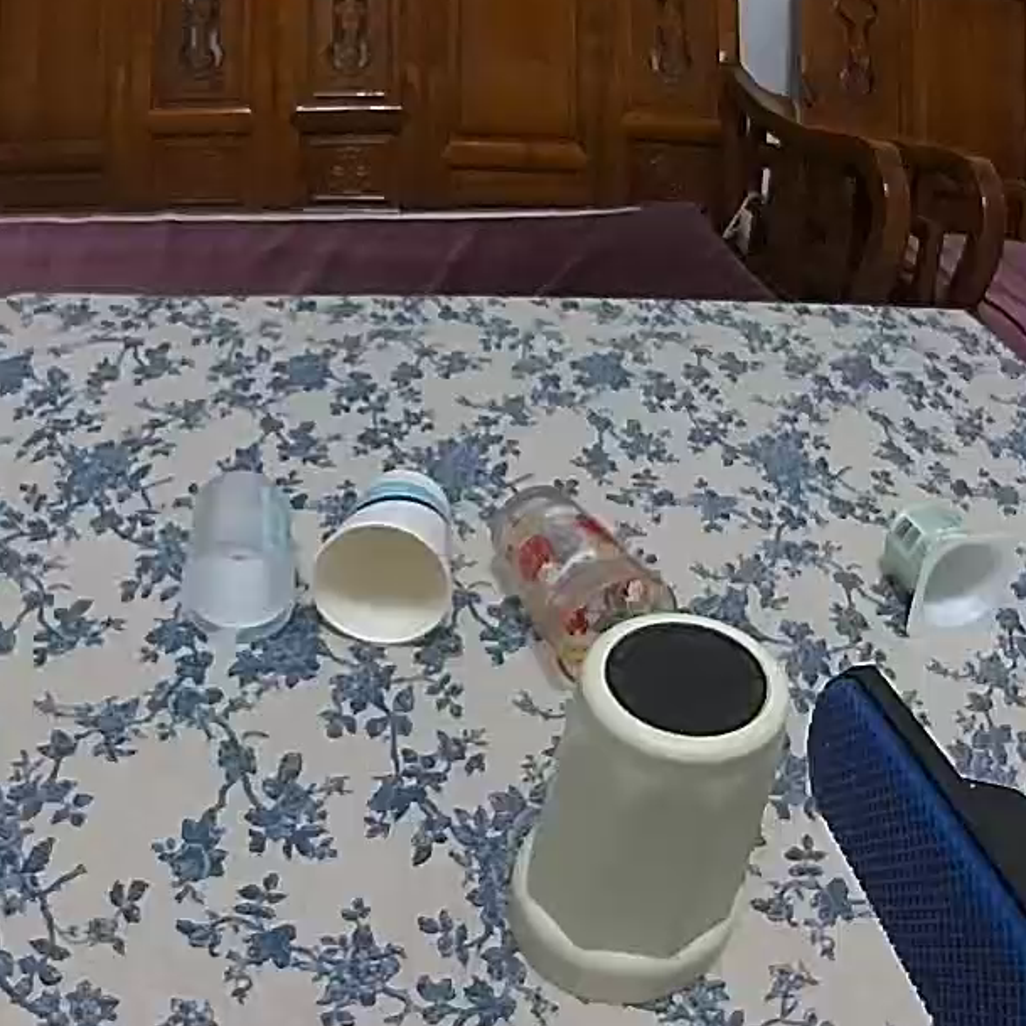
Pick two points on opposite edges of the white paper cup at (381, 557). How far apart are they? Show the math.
Actual size ≈ 6.7 cm
Edge pixels: (315, 557), (450, 557)
Size in the image = 450 − 315 = 135 px
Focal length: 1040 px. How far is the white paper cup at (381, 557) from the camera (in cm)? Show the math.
Distance = focal length × actual size ÷ size in the image = 1040 × 6.7 ÷ 135 = 51.6 cm
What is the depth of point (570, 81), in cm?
150.4
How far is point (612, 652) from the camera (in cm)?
32.2
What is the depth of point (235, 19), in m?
1.476
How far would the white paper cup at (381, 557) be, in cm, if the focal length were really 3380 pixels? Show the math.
Distance = focal length × actual size ÷ size in the image = 3380 × 6.7 ÷ 135 = 167.7 cm
